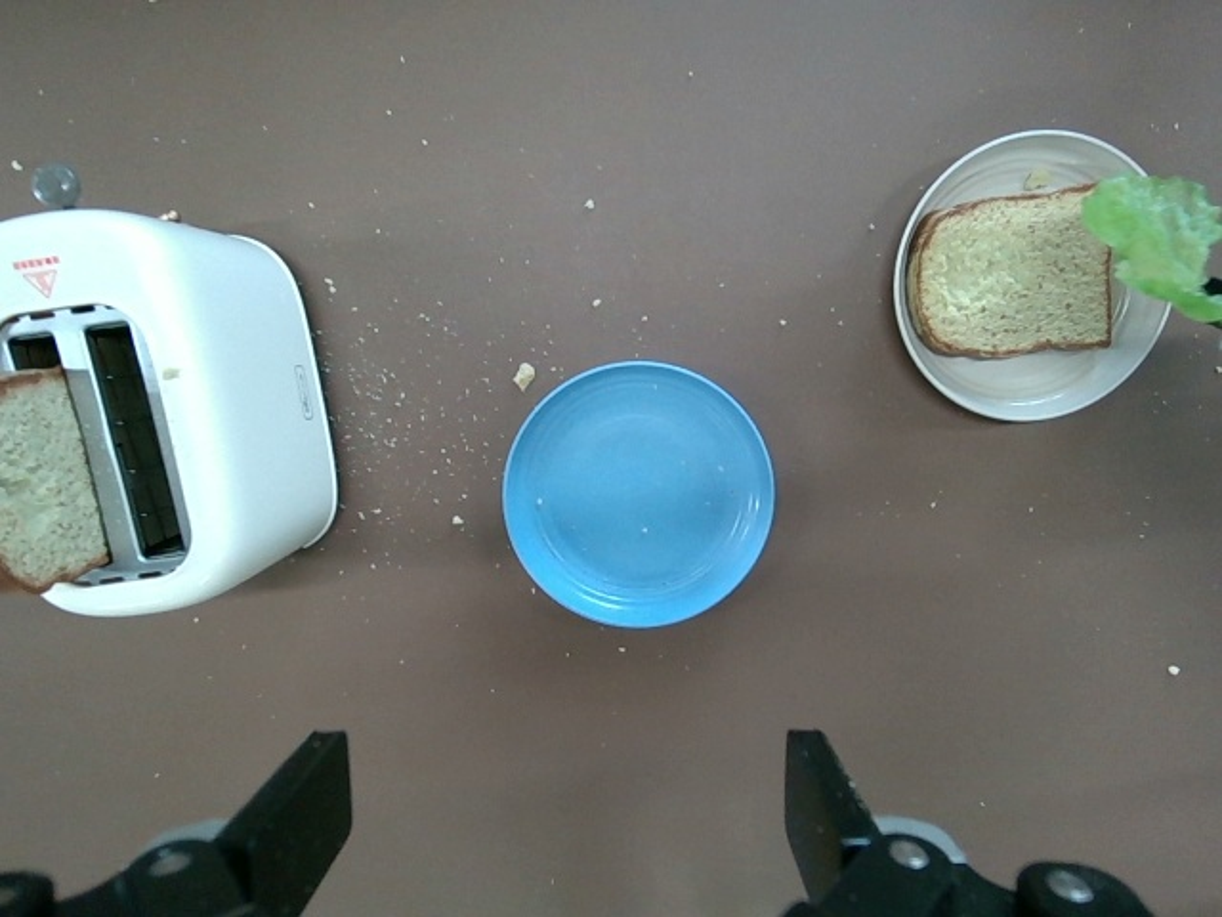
camera proximity the beige plate at [1041, 386] vs the crinkled green lettuce leaf: the crinkled green lettuce leaf
width of the blue plate at [636, 490]: 198 millimeters
the white toaster distance from lens: 402 millimeters
the blue plate at [636, 490] depth estimate: 557 millimeters
